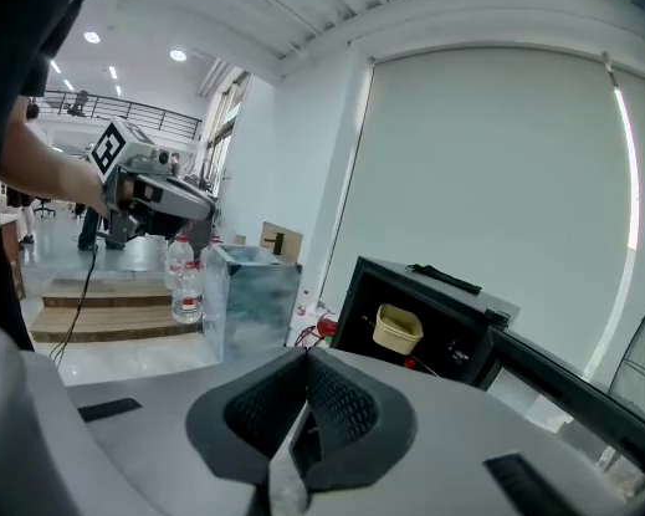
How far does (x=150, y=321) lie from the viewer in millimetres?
1163

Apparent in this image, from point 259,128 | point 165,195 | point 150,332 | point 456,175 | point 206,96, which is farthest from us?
point 206,96

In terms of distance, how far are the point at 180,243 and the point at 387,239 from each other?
1.790 meters

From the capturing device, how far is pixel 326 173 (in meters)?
1.265

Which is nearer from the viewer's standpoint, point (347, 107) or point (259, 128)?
point (347, 107)

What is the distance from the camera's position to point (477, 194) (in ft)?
2.896

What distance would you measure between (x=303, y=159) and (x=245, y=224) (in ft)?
3.453

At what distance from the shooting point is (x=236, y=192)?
2.258 m

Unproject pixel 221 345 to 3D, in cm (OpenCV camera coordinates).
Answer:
(-65.1, 57.5, 106.6)

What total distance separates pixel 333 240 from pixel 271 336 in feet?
2.944

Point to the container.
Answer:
(397, 328)

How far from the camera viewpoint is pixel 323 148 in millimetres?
1284

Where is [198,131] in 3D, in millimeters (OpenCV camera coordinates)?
(-3976, -4182, 4685)

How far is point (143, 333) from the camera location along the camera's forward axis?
3.486 feet

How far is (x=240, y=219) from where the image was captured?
7.019ft

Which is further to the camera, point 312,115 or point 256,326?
point 312,115

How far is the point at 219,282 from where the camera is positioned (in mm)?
1078

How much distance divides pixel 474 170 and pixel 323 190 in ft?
3.146
